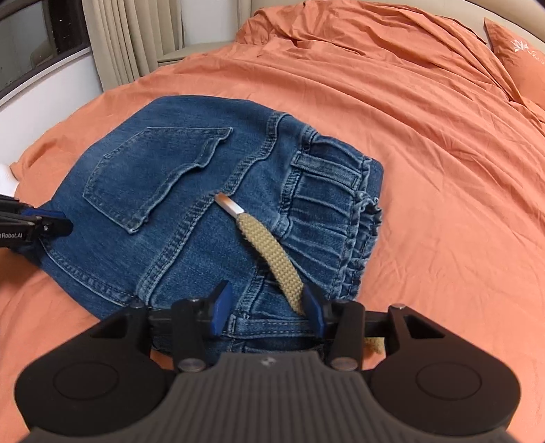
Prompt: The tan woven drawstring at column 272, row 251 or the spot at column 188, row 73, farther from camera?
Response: the spot at column 188, row 73

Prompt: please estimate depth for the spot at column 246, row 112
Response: 25.2 cm

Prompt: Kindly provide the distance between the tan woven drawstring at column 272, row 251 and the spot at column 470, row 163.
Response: 28.4 cm

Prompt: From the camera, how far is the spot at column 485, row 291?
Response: 15.1 cm

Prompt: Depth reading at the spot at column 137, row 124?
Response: 28.2 cm

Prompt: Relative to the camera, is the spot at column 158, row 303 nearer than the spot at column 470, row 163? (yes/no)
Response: yes

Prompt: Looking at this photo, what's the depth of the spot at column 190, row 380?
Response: 4.8 cm

